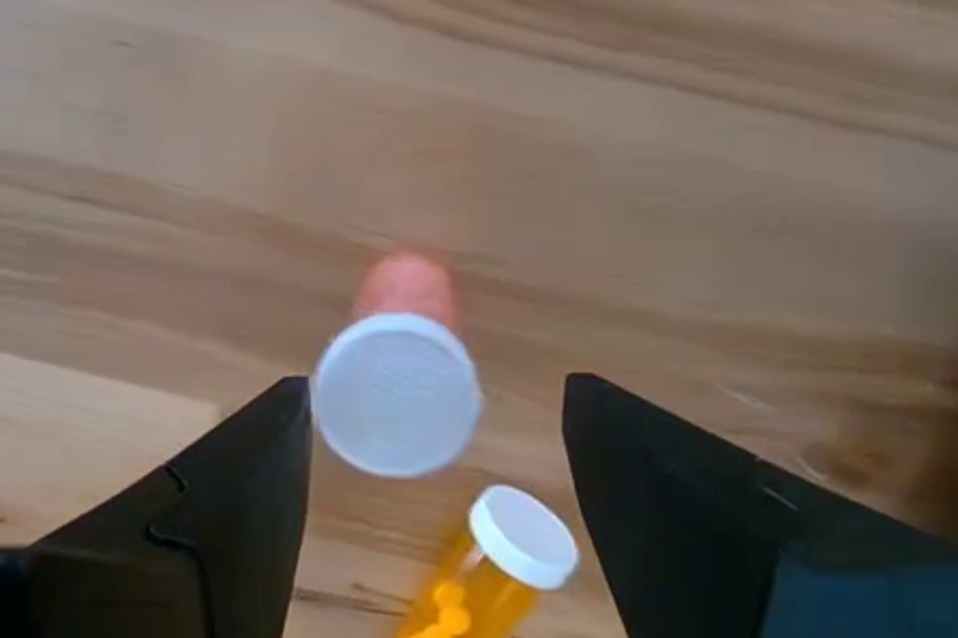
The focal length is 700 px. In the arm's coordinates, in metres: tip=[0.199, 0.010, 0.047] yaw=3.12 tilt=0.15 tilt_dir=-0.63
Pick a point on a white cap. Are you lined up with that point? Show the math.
White cap: at (395, 380)
Spot straight below the gripper: (449, 400)
Offset right in the picture ≈ -0.008 m
Offset up in the picture ≈ 0.004 m
Picture right, in the arm's axes = (cos(yaw), sin(yaw)) = (cos(3.12), sin(3.12)) = (-1.000, 0.022)
Picture up, in the arm's axes = (-sin(yaw), cos(yaw)) = (-0.022, -1.000)
Move = offset right · picture right + offset up · picture up = -0.008 · (-1.000, 0.022) + 0.004 · (-0.022, -1.000) = (0.008, -0.004) m
Goal = tip + move = (0.199, 0.010) + (0.008, -0.004) = (0.207, 0.006) m
Distance to move = √(0.008² + (-0.004)²) = 0.009 m
Lined up (within 0.02 m)? 0.009 < 0.02, so yes
